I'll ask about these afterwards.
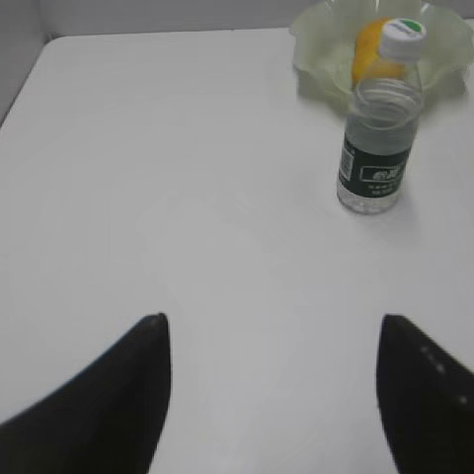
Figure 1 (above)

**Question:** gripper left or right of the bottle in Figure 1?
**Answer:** Left

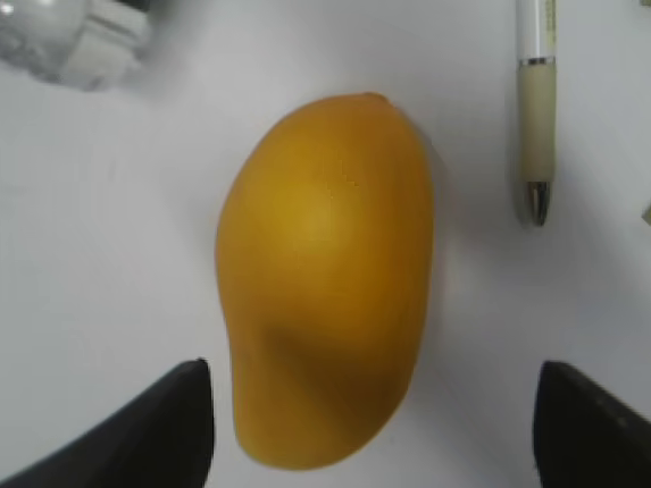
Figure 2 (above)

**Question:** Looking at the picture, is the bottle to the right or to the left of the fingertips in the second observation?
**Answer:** Left

